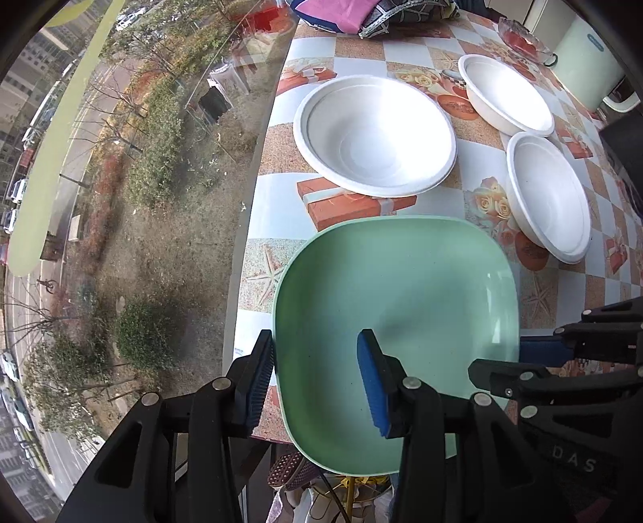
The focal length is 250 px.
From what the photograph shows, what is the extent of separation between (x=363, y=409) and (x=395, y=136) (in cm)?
23.6

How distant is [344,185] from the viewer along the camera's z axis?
0.532ft

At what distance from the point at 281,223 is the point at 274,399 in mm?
155

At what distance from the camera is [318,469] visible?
1.486 ft

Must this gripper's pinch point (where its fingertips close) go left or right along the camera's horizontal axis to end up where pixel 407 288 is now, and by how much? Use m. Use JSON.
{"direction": "right", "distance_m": 0.057}

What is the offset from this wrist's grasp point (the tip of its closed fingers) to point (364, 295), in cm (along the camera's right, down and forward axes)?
(2.9, -2.2, 1.4)

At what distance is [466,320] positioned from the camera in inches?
5.84

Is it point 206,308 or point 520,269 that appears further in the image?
point 206,308

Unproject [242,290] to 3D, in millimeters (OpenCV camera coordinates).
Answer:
(-65, 15, 211)

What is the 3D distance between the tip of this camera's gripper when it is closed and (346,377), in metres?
0.030

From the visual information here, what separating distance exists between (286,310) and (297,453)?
1.778ft

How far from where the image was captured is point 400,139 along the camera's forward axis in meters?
0.207

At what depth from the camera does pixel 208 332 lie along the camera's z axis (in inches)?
38.87

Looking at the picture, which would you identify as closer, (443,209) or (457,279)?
(457,279)

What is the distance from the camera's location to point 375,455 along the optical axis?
12.1 cm

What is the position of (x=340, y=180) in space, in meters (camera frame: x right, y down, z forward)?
(0.017, -0.064, 0.162)

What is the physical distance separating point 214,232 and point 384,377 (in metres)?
1.088

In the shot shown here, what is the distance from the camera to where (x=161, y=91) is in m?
1.283

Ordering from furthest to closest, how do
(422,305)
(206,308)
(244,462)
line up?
(206,308), (244,462), (422,305)

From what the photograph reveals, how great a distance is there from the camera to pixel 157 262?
1.061 m

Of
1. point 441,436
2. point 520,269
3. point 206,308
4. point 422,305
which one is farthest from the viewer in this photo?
point 206,308

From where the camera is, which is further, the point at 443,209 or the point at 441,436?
the point at 443,209

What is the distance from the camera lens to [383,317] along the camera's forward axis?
14.5cm

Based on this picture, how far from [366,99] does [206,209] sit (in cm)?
103.6

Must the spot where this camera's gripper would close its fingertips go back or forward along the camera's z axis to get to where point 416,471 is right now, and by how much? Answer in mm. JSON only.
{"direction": "back", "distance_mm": 90}

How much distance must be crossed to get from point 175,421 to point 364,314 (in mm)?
113

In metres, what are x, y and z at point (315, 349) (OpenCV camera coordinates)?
(0.000, 0.042, 0.132)
